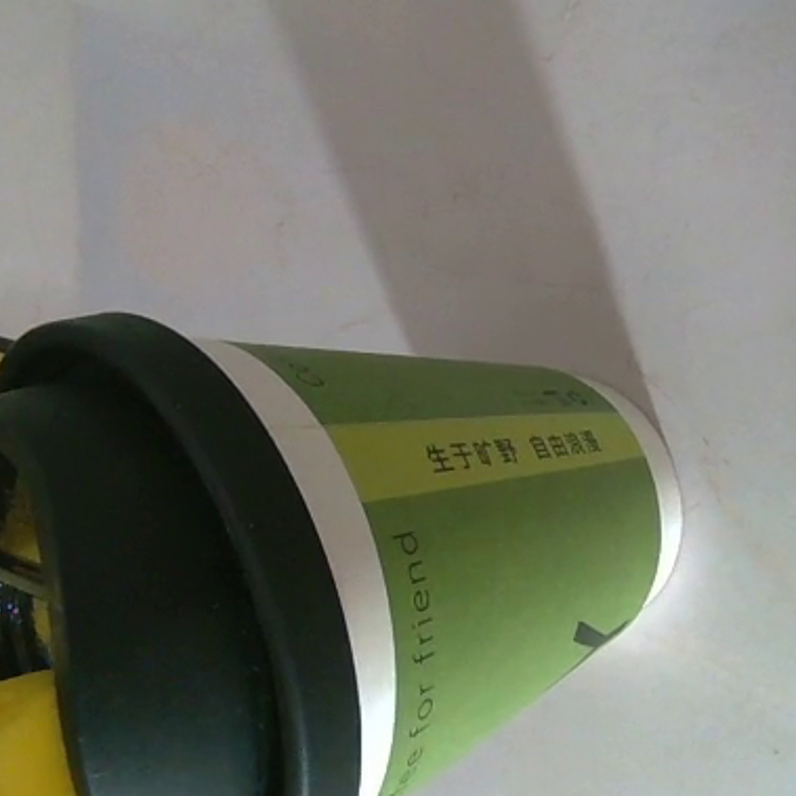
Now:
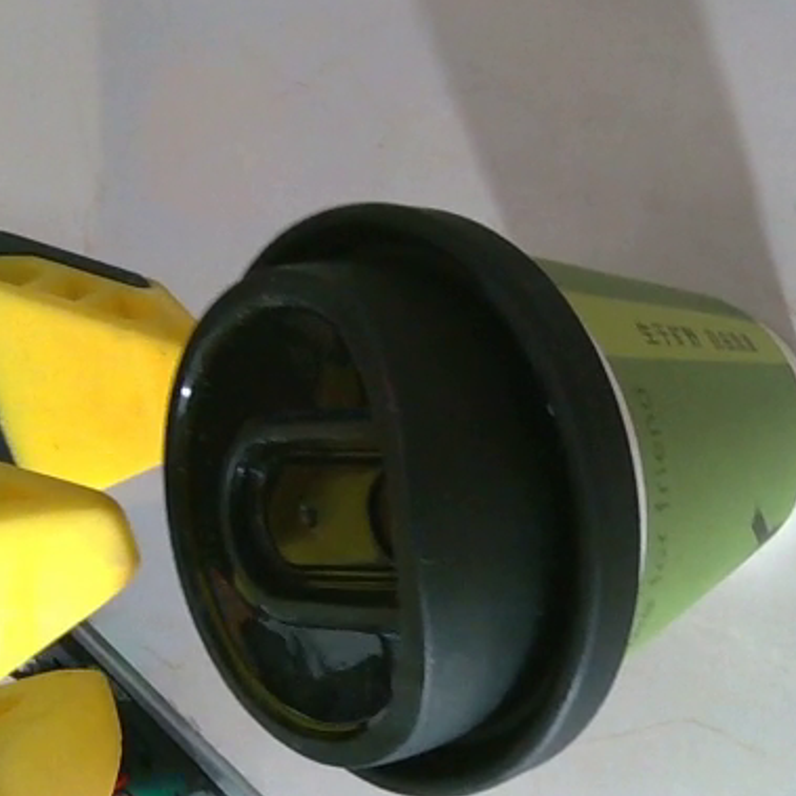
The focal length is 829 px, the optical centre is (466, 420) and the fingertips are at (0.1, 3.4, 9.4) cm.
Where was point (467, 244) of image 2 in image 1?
[159, 376]
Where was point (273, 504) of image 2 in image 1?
[34, 637]
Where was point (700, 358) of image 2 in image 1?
[507, 476]
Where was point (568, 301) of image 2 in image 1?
[281, 449]
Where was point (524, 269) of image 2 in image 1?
[221, 411]
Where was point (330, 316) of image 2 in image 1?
[13, 462]
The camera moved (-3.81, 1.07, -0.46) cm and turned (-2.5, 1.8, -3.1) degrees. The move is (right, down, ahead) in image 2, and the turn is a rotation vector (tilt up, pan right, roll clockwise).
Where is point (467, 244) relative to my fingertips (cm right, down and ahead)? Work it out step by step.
Same point in image 1: (159, 376)
Lens distortion: small
With the camera's turn undone = (159, 376) rotated by (2.5, -1.8, 3.1) degrees = (132, 321)
Parallax in x = 132 - 467 = -335 px
Pixels from centre = 132 - 466 = -334 px
Depth = (focal length × move right - pixels from centre × move ahead) / parallax = (829 × (-3.81) - (-334) × (-0.46)) / (-335) = (-3158.49 - 153.64) / (-335) = -3312.13 / (-335) = 9.9 cm
Right of the camera = (x - centre x) × depth / focal length = (467 - 466) × 9.9 / 829 = 0.0 cm
Down from the camera = (y - centre y) × depth / focal length = (244 - 420) × 9.9 / 829 = -2.1 cm
From the fingertips = (right, down, depth) - fingertips = (0.0, -2.1, 9.9) - (0.1, 3.4, 9.4) = (-0.1, -5.5, 0.5) cm
Would the fingertips close on that exact spot? no
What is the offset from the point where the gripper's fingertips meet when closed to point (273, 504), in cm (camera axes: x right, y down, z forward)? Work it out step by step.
Same point in image 1: (34, 637)
Lens distortion: small
With the camera's turn undone = (34, 637) rotated by (2.5, -1.8, 3.1) degrees = (-5, 578)
Parallax in x = -5 - 273 = -278 px
Pixels from centre = -5 - 466 = -471 px
Depth = (focal length × move right - pixels from centre × move ahead) / parallax = (829 × (-3.81) - (-471) × (-0.46)) / (-278) = (-3158.49 - 216.66) / (-278) = -3375.15 / (-278) = 12.1 cm
Right of the camera = (x - centre x) × depth / focal length = (273 - 466) × 12.1 / 829 = -2.8 cm
Down from the camera = (y - centre y) × depth / focal length = (504 - 420) × 12.1 / 829 = 1.2 cm
From the fingertips = (right, down, depth) - fingertips = (-2.8, 1.2, 12.1) - (0.1, 3.4, 9.4) = (-2.9, -2.2, 2.7) cm
Would the fingertips close on that exact spot? no
